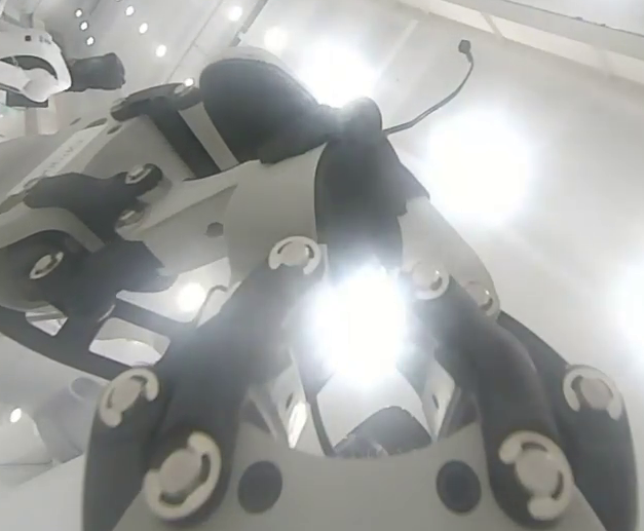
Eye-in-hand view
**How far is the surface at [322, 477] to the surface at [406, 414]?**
~65.7 cm

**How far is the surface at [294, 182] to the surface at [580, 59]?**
~466.0 cm

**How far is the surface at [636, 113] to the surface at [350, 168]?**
~440.5 cm

